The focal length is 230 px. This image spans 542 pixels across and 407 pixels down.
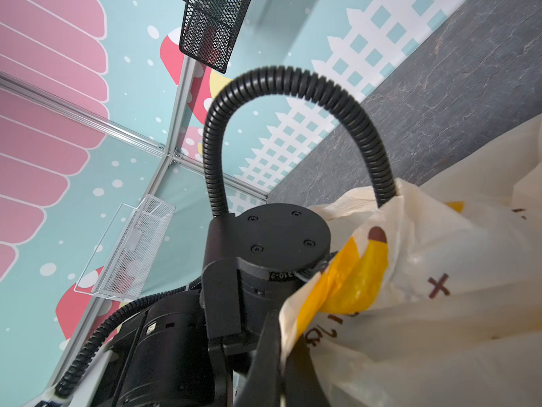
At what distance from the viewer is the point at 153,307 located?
179 mm

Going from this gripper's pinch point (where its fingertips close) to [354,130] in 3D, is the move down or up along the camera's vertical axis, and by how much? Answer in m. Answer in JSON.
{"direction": "up", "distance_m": 0.076}

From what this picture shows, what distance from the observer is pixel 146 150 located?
855 millimetres

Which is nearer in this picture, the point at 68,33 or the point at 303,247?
the point at 303,247

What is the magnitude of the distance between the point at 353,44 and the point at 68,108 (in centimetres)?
88.4

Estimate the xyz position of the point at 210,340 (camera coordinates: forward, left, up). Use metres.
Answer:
(0.133, 0.034, -0.072)

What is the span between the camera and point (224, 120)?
118 mm

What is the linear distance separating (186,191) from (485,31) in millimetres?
881

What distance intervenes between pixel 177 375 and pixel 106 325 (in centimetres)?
7.4

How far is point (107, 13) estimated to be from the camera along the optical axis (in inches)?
21.48

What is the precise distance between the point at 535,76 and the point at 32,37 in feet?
3.424

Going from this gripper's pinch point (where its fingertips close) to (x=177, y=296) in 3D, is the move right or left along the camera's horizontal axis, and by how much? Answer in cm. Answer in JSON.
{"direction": "left", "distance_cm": 7.5}

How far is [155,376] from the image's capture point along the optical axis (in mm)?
137

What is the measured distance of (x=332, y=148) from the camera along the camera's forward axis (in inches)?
24.40

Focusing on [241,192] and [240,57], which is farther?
[241,192]

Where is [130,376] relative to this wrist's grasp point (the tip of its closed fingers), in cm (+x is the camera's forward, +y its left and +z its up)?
(4.8, 8.7, -4.9)

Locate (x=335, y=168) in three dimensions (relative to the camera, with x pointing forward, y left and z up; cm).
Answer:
(57.6, -16.7, 8.6)

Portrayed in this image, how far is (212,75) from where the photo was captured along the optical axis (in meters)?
0.627

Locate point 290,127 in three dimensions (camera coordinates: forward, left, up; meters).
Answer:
(0.720, -0.065, 0.228)

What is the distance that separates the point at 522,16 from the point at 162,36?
0.690 m

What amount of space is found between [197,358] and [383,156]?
155 mm

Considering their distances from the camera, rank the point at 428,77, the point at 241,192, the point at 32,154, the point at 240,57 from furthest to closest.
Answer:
the point at 241,192, the point at 32,154, the point at 240,57, the point at 428,77

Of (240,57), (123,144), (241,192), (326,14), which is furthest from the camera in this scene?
(241,192)

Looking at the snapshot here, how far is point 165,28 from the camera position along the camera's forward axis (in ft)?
1.804

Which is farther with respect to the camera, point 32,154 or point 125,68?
point 32,154

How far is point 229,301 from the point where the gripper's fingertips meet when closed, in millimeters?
34

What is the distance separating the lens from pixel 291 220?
135mm
